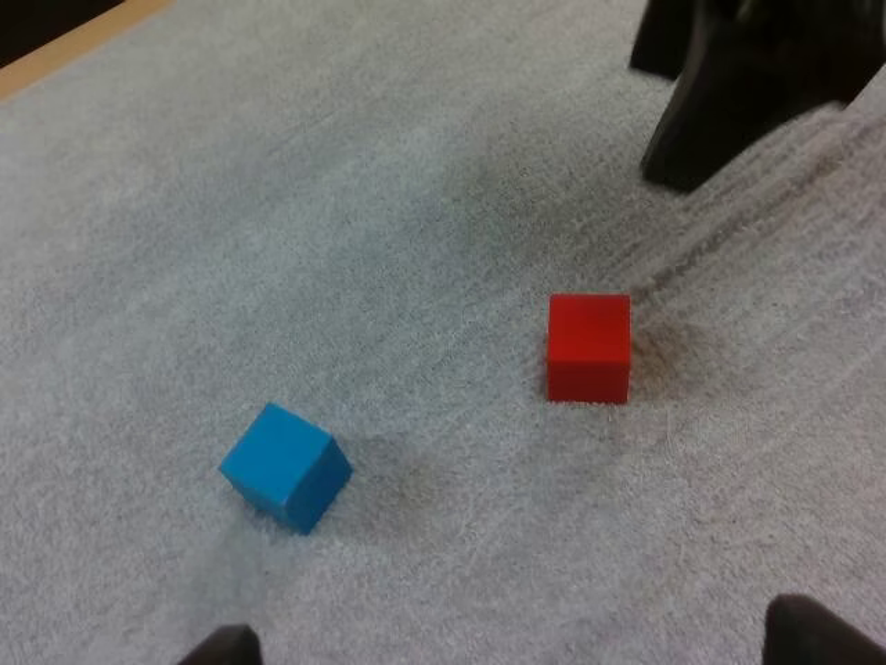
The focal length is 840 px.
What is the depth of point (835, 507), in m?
0.290
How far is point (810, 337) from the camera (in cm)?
32.8
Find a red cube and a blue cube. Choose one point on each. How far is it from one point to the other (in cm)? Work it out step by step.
Red cube: at (589, 348), depth: about 29.4 cm
Blue cube: at (287, 467), depth: about 28.8 cm
Offset in the image plane: about 11.1 cm
Depth offset = 29.4 - 28.8 = 0.6 cm
Total distance = sqrt(offset in the image plane^2 + depth offset^2) = sqrt(11.1^2 + 0.6^2) = 11.1 cm
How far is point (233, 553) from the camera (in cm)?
30.1
